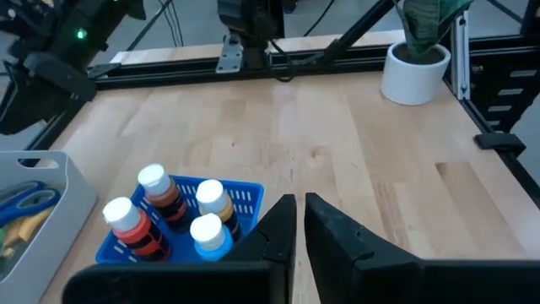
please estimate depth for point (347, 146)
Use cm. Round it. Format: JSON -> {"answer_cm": 42}
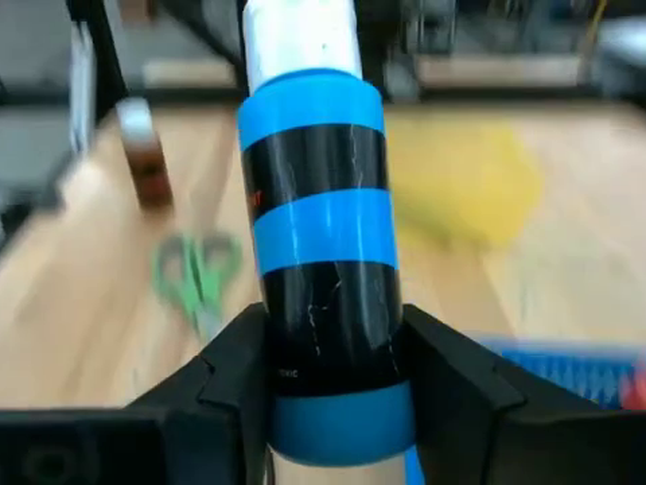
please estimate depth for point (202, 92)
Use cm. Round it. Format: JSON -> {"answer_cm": 60}
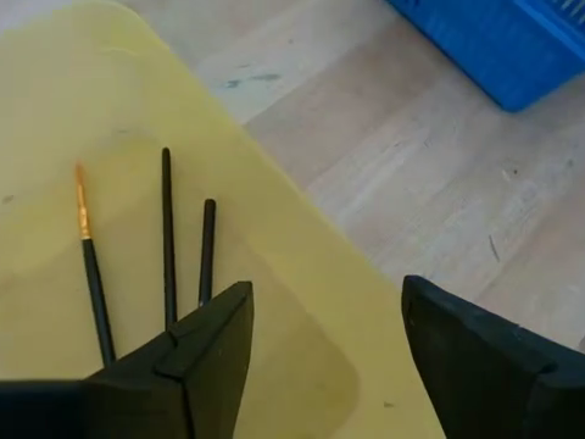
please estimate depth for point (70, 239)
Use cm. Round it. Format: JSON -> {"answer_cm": 18}
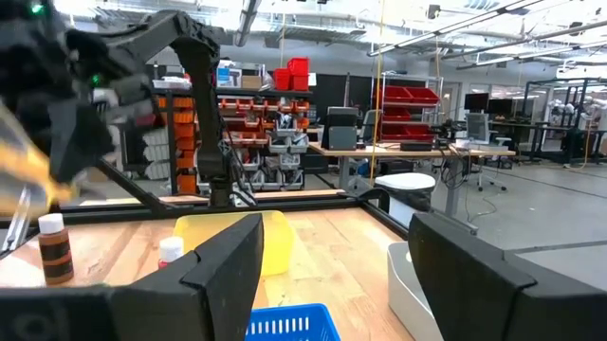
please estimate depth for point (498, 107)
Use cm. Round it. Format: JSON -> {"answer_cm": 491}
